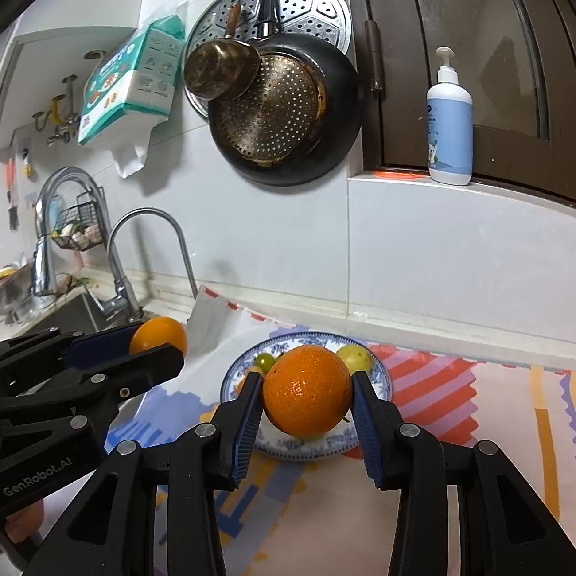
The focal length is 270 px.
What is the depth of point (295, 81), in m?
0.233
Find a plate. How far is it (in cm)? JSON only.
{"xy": [340, 438], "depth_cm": 26.7}
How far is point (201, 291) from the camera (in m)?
0.404
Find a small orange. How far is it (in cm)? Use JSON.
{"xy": [308, 384], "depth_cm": 9.6}
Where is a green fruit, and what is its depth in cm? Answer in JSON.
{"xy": [358, 359], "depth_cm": 32.7}
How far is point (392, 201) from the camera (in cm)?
31.1
